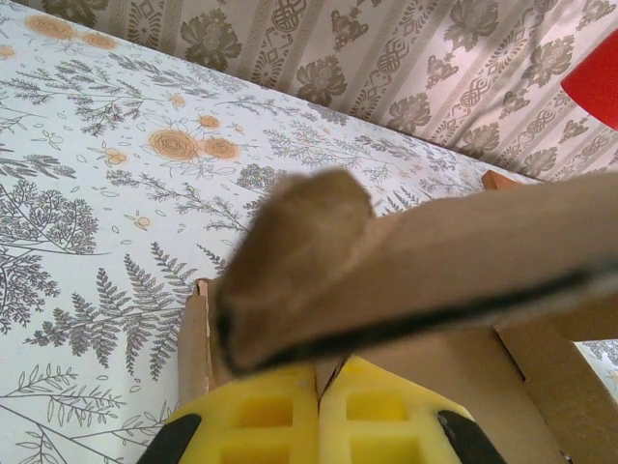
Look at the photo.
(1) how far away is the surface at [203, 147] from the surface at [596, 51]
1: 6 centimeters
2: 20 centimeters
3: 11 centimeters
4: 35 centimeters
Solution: 4
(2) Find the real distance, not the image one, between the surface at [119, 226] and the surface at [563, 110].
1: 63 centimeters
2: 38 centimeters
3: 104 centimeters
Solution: 1
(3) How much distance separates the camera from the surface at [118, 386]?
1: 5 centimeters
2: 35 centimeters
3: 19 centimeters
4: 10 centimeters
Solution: 3
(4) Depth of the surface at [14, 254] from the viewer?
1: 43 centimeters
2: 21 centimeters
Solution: 2
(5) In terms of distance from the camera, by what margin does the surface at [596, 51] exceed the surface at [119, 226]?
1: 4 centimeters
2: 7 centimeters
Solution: 2
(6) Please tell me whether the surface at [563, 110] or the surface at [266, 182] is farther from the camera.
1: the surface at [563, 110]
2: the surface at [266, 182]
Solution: 1
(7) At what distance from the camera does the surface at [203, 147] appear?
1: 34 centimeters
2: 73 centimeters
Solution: 1
